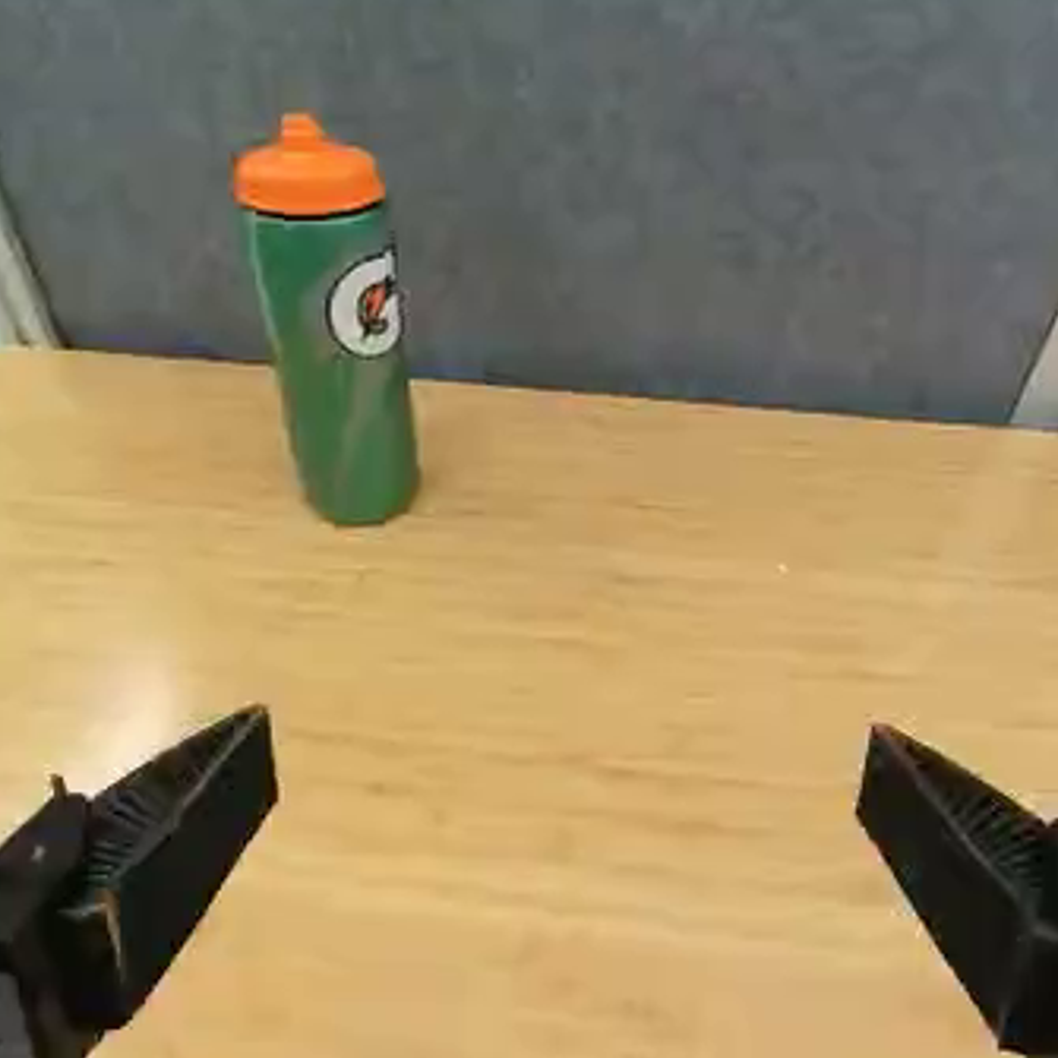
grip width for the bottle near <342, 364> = 73 mm
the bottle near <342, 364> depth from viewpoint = 409 mm
